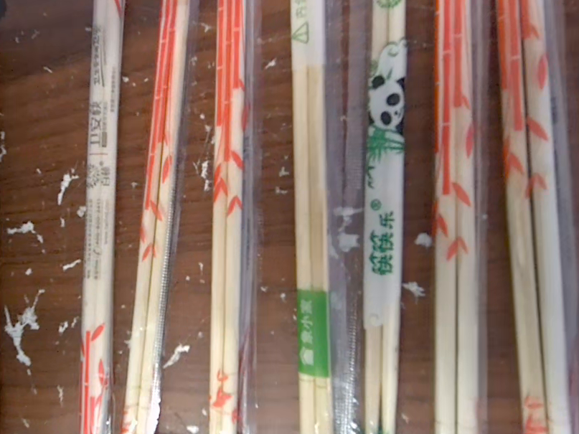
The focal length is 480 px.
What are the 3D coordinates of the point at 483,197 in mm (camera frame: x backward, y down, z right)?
(-180, -6, 59)

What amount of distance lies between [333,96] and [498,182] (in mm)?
58

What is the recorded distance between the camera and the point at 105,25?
0.654 ft

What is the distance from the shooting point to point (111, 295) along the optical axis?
0.197 meters

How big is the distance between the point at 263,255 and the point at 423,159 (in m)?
0.063

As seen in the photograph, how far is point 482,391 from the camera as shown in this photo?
17.8 cm

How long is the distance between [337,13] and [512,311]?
0.111 metres

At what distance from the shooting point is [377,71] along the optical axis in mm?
184

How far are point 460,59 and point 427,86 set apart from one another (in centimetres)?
1.3

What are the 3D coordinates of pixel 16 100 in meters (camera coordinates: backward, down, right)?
(-0.211, -0.053, -0.132)

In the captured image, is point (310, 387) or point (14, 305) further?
point (14, 305)

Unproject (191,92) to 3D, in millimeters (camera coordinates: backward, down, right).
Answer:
(-199, -48, -41)

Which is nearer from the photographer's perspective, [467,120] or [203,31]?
[467,120]

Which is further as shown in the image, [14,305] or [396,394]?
[14,305]

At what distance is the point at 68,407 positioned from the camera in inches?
7.75

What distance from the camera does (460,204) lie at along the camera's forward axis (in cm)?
17.7

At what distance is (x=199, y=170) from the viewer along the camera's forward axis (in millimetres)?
197

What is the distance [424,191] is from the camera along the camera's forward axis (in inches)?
7.28

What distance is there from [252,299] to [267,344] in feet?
0.055

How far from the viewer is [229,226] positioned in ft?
0.618

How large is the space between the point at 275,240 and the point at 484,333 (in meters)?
0.071
